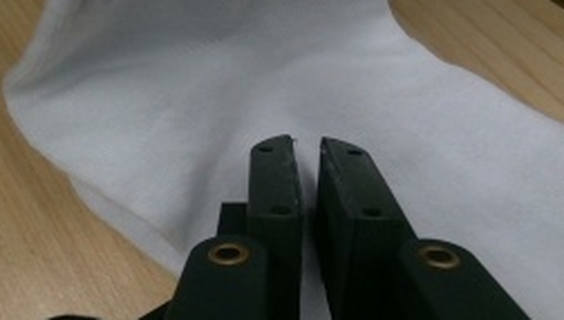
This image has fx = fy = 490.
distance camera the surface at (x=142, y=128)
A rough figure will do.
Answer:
roughly 0.11m
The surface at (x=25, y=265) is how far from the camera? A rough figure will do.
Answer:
roughly 0.11m
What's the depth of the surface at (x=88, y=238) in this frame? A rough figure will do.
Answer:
roughly 0.11m
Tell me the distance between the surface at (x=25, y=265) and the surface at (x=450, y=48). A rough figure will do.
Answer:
roughly 0.12m
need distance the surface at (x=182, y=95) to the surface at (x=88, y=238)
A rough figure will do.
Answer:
roughly 0.04m
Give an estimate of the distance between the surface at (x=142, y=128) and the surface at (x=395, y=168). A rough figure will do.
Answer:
roughly 0.06m
